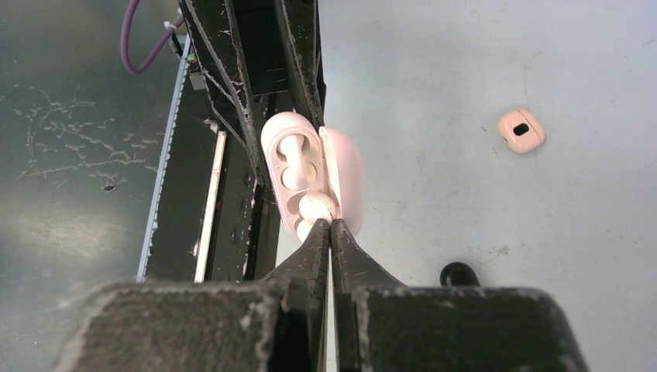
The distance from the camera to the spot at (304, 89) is 15.5 centimetres.
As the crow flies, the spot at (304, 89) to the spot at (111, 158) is 38.3 centimetres.
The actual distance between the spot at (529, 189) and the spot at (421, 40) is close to 24.1 centimetres.
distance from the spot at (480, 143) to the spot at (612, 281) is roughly 21.5 centimetres
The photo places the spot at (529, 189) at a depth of 40.5 centimetres.
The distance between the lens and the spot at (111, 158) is 42.6 centimetres.
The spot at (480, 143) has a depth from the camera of 42.0 centimetres.
